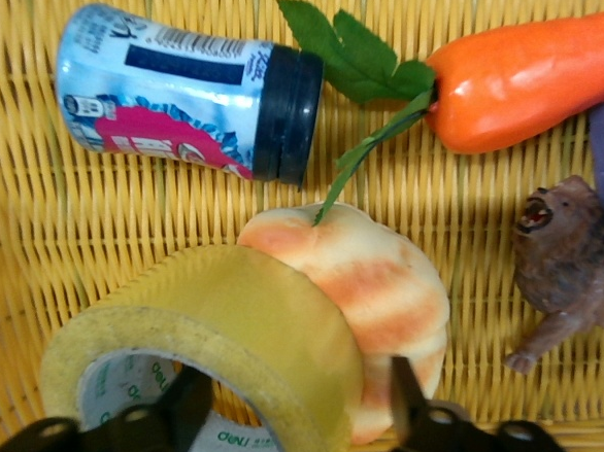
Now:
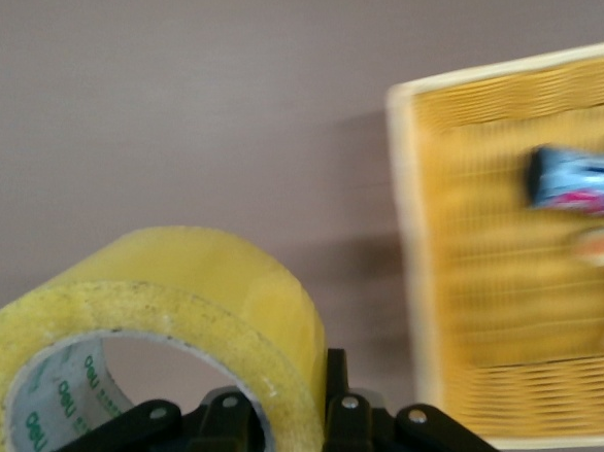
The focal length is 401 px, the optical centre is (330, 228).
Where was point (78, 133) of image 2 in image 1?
out of view
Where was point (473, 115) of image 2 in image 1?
out of view
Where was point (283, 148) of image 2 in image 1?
out of view
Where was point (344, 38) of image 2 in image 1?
out of view
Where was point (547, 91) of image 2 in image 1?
out of view
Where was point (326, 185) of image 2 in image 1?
out of view
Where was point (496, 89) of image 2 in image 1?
out of view
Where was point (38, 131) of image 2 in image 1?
out of view
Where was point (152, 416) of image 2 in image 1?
on the gripper
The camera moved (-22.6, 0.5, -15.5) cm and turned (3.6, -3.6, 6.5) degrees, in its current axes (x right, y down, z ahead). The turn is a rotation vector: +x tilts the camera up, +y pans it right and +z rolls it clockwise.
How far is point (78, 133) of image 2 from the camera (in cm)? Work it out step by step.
In image 1: out of view, so can't triangulate
Depth ~ 34.5 cm
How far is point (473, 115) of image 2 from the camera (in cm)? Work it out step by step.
In image 1: out of view, so can't triangulate
Depth ~ 30.5 cm
